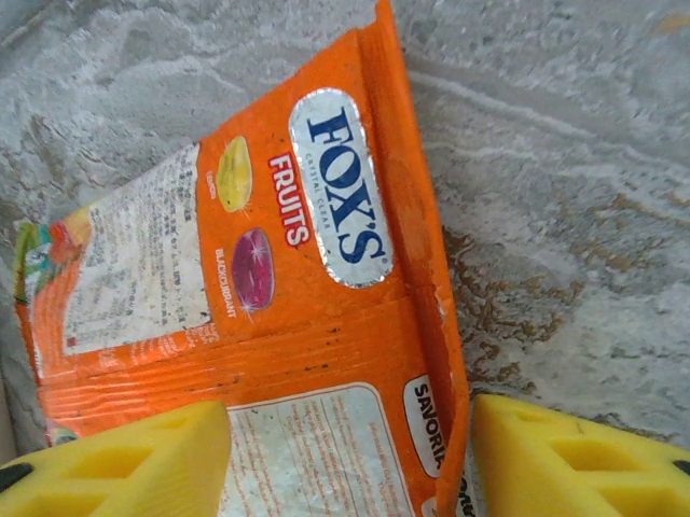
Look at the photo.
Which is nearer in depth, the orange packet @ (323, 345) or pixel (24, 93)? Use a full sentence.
Of the orange packet @ (323, 345) and pixel (24, 93), the camera is closer to the orange packet @ (323, 345).
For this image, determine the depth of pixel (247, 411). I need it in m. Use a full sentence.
Relative to the camera, pixel (247, 411) sits at a depth of 0.09 m.
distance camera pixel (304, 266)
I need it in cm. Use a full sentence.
In camera coordinates, pixel (304, 266) has a depth of 9 cm.
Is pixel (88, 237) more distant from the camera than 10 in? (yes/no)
no
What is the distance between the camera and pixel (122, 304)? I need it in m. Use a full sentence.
From the viewpoint of this photo, pixel (122, 304) is 0.11 m away.
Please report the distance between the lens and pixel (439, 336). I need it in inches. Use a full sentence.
The depth of pixel (439, 336) is 3 in.
